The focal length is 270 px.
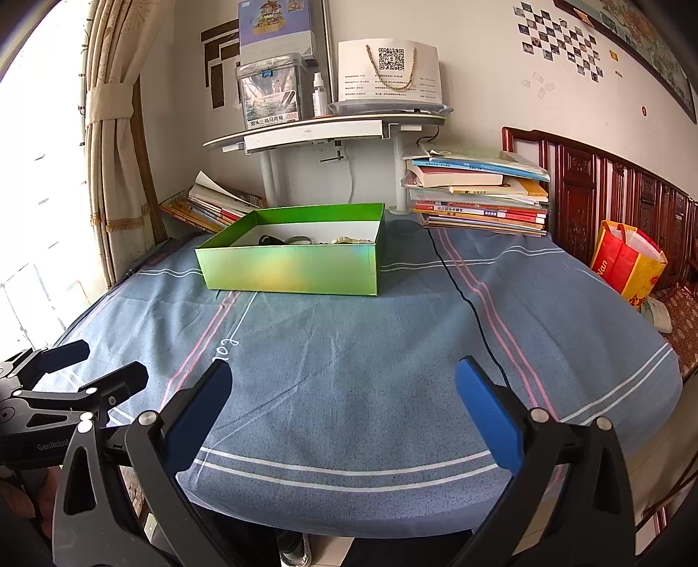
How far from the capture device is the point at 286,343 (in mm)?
285

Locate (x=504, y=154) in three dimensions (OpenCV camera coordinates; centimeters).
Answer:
(37.1, -30.0, 49.0)

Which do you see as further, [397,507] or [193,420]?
[397,507]

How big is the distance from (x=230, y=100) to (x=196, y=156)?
20.4 cm

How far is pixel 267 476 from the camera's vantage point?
0.154 metres

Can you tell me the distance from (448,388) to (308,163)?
67.2cm

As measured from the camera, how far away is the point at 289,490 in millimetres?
145

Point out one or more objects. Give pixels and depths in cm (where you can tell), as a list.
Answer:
- red-yellow bag (628, 262)
- white shelf stand (327, 131): 39.9 cm
- black cable (463, 296)

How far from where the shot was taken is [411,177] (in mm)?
544

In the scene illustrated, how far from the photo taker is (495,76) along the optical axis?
50.7 cm

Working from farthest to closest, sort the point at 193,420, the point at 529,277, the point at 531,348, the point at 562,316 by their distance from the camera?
the point at 529,277 → the point at 562,316 → the point at 531,348 → the point at 193,420

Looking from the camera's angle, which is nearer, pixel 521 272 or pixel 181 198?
pixel 521 272

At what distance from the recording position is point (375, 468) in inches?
6.27

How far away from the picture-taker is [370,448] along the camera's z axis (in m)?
0.174

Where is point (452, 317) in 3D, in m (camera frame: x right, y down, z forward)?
(0.125, 0.039, 0.295)

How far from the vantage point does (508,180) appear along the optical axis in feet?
1.530

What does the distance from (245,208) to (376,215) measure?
13.13 inches

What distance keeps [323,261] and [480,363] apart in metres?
0.218
